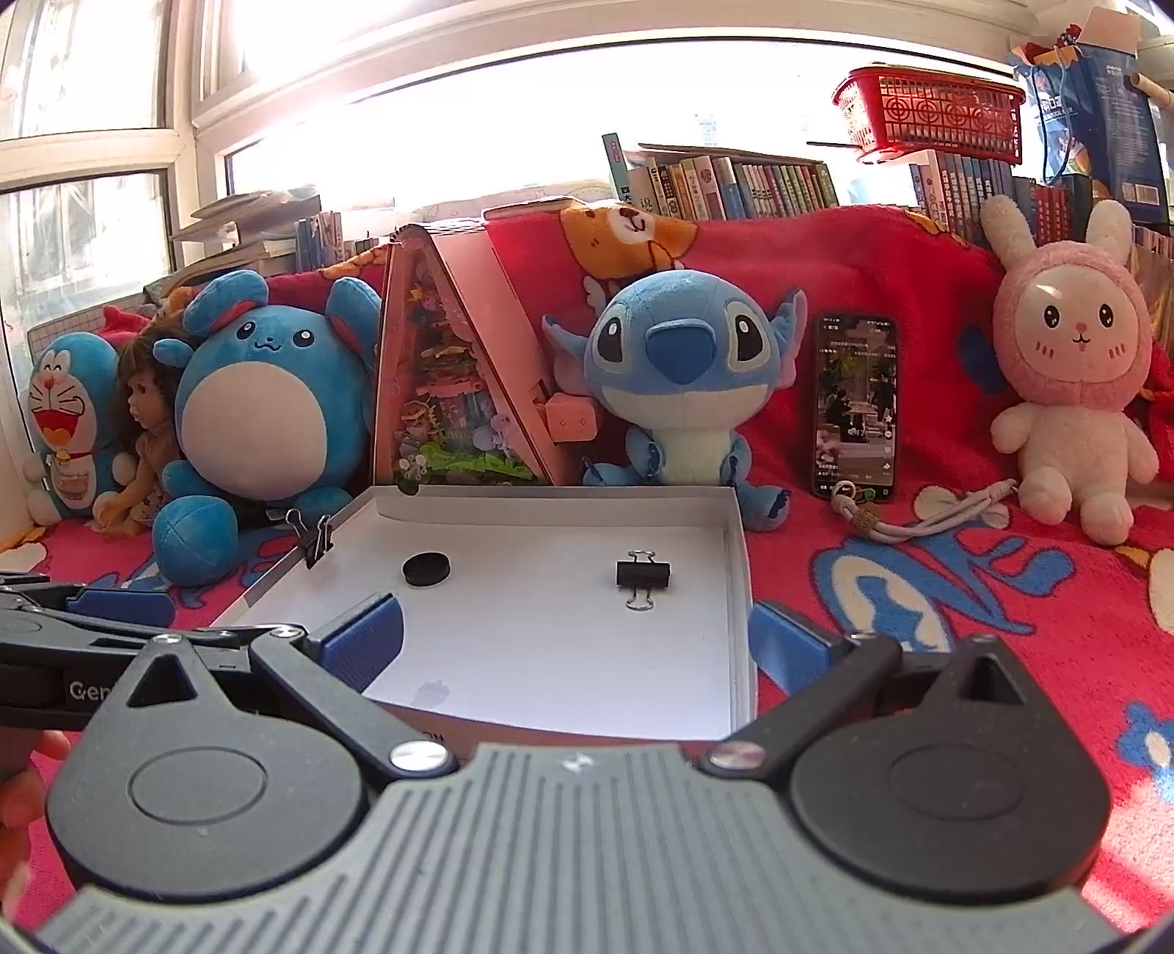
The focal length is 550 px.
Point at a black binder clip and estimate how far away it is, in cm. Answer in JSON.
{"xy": [650, 574], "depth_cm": 33.9}
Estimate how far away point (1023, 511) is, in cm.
34.7
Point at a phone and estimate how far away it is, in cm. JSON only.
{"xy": [858, 362], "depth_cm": 43.2}
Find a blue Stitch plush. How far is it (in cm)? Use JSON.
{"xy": [682, 356], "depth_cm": 36.4}
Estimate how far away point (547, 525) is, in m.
0.425
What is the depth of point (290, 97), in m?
0.637
